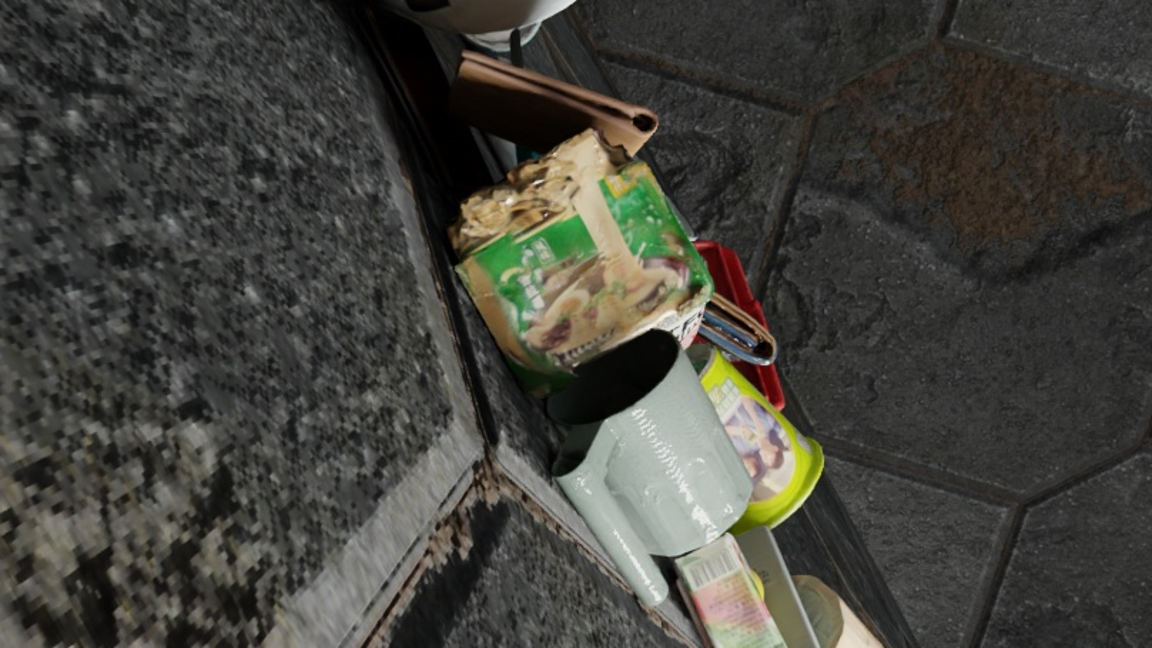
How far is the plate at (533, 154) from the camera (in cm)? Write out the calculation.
Edges: (492, 145), (709, 241)
Real span ≈ 20.0 cm
Apparent span = √((709 − 492)² + (241 − 145)²) = 237 px
Focal length ≈ 1310 px
Depth = focal length × real span / apparent span = 1310 × 20.0 / 237 = 110.5 cm
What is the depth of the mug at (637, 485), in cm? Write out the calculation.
Edges: (556, 390), (667, 599)
Real span ≈ 13.0 cm
Apparent span = √((667 − 556)² + (599 − 390)²) = 237 px
Depth = focal length × real span / apparent span = 1310 × 13.0 / 237 = 71.9 cm
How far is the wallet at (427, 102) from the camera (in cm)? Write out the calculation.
Edges: (364, 1), (457, 203)
Real span ≈ 13.6 cm
Apparent span = √((457 − 364)² + (203 − 1)²) = 222 px
Depth = focal length × real span / apparent span = 1310 × 13.6 / 222 = 80.3 cm
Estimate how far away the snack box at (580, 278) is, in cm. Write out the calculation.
Edges: (571, 138), (686, 346)
Real span ≈ 13.5 cm
Apparent span = √((686 − 571)² + (346 − 138)²) = 238 px
Depth = focal length × real span / apparent span = 1310 × 13.5 / 238 = 74.3 cm
